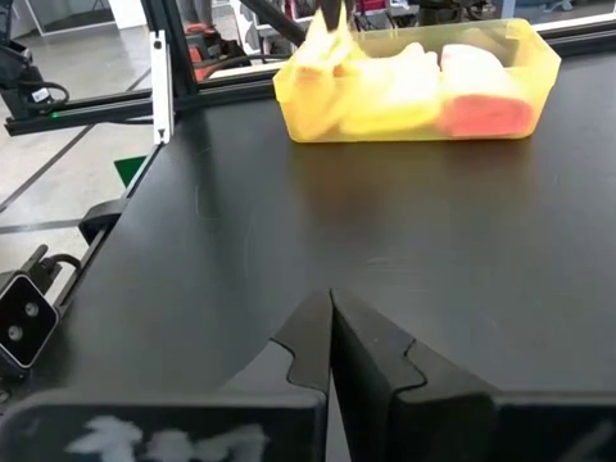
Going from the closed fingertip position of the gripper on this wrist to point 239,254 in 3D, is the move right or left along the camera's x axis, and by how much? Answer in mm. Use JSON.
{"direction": "left", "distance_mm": 55}

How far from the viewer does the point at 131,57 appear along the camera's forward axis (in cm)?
395.7

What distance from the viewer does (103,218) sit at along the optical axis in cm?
36.2

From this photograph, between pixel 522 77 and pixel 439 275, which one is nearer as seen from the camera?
pixel 439 275

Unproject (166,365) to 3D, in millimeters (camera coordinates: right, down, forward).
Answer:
(-80, 76, 230)

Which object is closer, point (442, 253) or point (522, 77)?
point (442, 253)

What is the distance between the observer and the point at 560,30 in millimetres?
589

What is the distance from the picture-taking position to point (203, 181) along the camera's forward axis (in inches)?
15.72

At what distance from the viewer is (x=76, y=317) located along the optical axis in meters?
0.27

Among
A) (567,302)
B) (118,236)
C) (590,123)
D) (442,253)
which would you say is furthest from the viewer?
(590,123)

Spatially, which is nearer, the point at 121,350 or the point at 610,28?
the point at 121,350

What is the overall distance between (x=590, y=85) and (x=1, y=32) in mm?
722

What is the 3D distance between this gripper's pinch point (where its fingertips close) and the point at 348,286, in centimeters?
15.6

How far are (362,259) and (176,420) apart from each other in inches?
9.92

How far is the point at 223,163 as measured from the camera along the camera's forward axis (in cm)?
42.5

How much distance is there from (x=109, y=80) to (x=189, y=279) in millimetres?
3735

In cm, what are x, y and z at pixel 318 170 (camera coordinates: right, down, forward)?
(0.9, -5.6, 38.8)

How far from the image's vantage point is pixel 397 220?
31.3cm

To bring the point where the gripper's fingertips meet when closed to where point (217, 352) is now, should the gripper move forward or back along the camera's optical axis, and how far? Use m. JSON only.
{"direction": "forward", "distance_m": 0.124}

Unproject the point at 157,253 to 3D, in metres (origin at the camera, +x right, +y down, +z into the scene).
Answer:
(-0.116, 0.017, 0.314)

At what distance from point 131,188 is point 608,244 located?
0.39 metres

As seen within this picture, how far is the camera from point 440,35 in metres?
0.52

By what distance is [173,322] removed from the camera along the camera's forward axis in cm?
25.4

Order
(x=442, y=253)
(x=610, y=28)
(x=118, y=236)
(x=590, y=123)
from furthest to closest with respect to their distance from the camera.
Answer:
(x=610, y=28)
(x=590, y=123)
(x=118, y=236)
(x=442, y=253)

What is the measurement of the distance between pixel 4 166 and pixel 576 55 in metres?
3.15

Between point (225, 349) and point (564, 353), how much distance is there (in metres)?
0.17

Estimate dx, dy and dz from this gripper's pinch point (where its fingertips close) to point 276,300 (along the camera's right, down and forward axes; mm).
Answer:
(-25, 25, 151)
